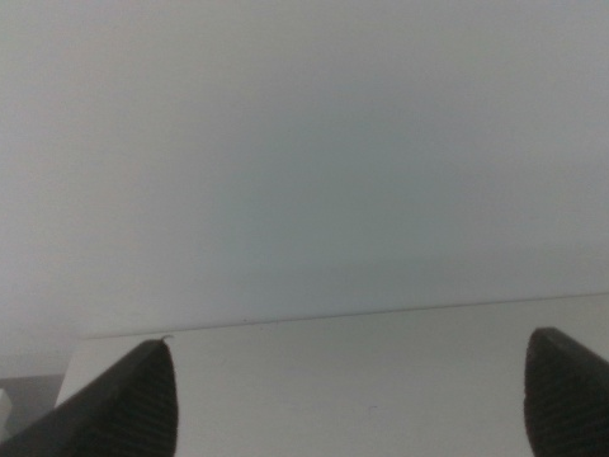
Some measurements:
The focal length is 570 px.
Looking at this photo, is the point at (x=322, y=368) or the point at (x=206, y=38) farther from where the picture was taken?
Answer: The point at (x=322, y=368).
What is the direct line distance between the point at (x=235, y=127) and the point at (x=206, y=38)?
Answer: 7.8 cm.
Range to the point at (x=86, y=43)?
Answer: 47.5 cm.
Depth reading at the point at (x=240, y=319)?
Answer: 62.8 cm.
I want to know how far the point at (x=536, y=436) is from the camera.
Answer: 11.3 cm.
How far back from the lens is the point at (x=235, y=127)?
Answer: 51.4 cm.
